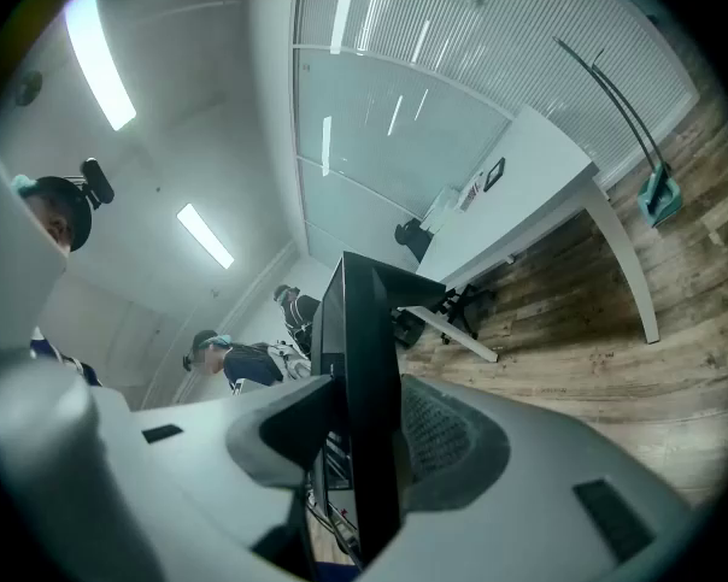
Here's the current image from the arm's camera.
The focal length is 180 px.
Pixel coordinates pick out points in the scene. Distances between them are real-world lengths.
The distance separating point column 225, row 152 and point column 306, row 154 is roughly 0.95 meters.
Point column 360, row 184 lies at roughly 1.62 meters from the camera.
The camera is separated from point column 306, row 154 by 1.59 meters.
